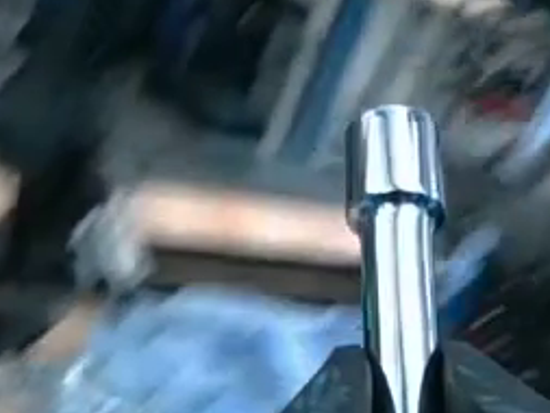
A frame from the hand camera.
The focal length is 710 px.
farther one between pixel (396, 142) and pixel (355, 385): pixel (396, 142)
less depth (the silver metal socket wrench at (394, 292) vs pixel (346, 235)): silver metal socket wrench at (394, 292)
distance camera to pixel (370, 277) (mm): 105
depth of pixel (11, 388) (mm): 487
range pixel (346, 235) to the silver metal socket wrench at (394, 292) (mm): 704
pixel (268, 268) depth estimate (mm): 694
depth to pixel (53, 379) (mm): 503
